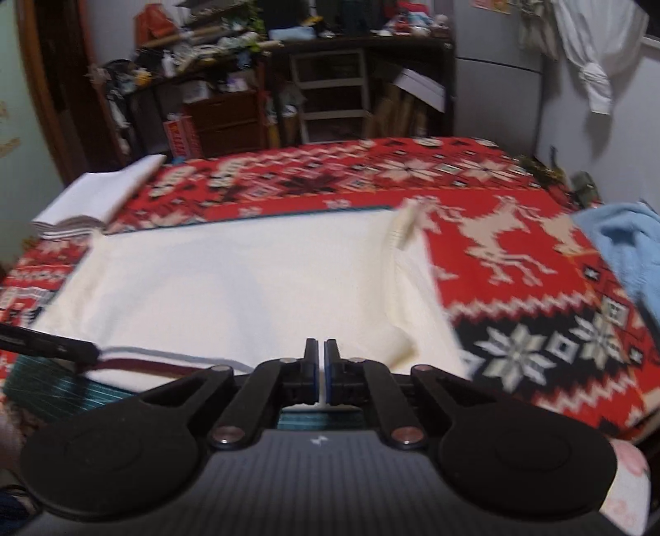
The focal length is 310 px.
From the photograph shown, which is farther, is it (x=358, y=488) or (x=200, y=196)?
(x=200, y=196)

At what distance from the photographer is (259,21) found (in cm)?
135.6

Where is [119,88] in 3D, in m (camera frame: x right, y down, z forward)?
(-1.420, -1.313, 1.556)

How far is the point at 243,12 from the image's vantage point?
1.407 m

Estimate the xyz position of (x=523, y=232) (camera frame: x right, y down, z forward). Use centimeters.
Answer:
(23.1, -4.3, 28.8)

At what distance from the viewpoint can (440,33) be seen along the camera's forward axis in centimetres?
110.3

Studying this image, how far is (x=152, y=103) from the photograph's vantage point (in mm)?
1955

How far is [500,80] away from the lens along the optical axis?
1127 mm

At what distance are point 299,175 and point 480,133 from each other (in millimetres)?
1404

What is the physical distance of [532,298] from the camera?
0.729 ft

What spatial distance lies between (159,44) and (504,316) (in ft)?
7.682

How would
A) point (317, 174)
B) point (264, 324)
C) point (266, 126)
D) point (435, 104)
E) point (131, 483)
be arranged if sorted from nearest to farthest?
point (131, 483) → point (264, 324) → point (317, 174) → point (435, 104) → point (266, 126)

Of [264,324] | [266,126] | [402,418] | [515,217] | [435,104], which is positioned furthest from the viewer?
[266,126]

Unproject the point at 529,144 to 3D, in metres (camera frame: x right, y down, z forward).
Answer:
(1.203, -0.723, 1.334)

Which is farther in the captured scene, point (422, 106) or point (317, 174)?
point (422, 106)

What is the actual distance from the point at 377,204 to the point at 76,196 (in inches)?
23.74

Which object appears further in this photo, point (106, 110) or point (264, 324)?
point (106, 110)

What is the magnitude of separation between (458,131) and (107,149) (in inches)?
94.75

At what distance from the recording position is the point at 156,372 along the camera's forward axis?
0.672 ft

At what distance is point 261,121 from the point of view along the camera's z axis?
161.5 centimetres

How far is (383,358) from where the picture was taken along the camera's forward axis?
182mm

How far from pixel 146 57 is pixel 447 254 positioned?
231.5 centimetres

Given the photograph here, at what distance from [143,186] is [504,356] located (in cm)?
65.8
